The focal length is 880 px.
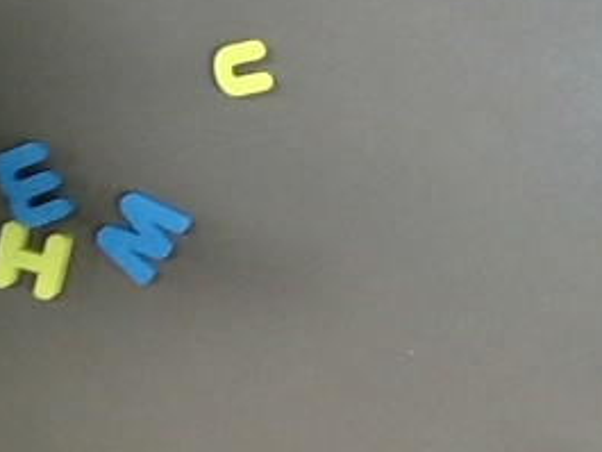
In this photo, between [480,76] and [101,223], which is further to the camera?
[101,223]

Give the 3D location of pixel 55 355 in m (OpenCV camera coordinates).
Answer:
(-0.115, 0.062, 0.449)

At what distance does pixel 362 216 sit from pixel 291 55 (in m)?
0.083

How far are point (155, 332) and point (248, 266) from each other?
0.182 feet

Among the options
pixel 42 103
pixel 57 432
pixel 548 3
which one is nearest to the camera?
pixel 548 3

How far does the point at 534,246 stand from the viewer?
42.0 cm

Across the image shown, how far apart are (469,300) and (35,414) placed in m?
0.218

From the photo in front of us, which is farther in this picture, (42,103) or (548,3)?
(42,103)

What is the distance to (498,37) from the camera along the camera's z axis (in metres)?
0.404

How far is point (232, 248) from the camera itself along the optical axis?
432 millimetres

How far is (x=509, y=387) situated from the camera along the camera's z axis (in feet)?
1.423

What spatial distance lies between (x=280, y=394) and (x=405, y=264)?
0.293 ft

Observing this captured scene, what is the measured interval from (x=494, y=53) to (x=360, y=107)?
0.068 m

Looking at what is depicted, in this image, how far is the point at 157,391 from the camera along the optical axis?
448 millimetres

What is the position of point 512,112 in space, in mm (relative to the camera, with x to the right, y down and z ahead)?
(101, -54, 409)

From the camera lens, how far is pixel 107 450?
17.96 inches

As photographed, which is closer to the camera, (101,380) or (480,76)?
(480,76)

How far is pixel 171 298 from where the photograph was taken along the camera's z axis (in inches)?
17.29

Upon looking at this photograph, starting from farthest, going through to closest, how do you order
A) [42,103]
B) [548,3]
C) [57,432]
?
[57,432] → [42,103] → [548,3]

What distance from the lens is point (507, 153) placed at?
41.3 cm

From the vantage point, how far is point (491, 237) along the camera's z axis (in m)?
0.421

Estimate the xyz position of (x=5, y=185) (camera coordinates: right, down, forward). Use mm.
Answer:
(-132, -19, 427)
